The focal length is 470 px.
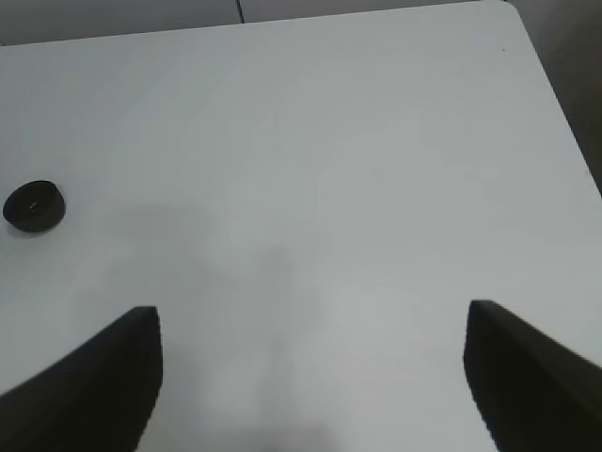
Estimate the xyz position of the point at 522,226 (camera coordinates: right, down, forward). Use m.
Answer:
(0.186, 0.014, 0.400)

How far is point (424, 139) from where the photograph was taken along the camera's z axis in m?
0.461

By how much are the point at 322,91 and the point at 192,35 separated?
19.0 cm

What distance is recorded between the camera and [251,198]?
1.424ft

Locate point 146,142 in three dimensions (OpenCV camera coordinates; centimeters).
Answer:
(-15.8, -6.8, 48.1)

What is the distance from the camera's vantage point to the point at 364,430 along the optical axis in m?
0.319

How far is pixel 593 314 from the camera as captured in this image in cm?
35.4

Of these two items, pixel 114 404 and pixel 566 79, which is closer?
pixel 114 404

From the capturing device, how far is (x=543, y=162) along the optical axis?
43.7 cm

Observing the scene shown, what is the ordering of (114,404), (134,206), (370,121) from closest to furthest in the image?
(114,404)
(134,206)
(370,121)

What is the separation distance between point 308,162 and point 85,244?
21.5 cm

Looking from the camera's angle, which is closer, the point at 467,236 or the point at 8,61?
the point at 467,236

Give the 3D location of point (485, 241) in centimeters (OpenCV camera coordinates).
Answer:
(15.4, 2.6, 39.4)

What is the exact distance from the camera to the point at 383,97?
49.8 cm

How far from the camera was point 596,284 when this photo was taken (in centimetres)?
36.7

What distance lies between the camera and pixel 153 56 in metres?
0.558

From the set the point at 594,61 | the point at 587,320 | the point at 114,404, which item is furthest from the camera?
the point at 594,61

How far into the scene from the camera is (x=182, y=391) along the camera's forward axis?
34.1 centimetres

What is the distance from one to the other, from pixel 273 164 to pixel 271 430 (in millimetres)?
235

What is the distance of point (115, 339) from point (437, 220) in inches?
13.69

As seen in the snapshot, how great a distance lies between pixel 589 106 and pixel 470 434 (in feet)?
2.196

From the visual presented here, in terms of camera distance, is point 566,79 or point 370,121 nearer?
point 370,121

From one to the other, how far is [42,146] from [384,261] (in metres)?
0.364
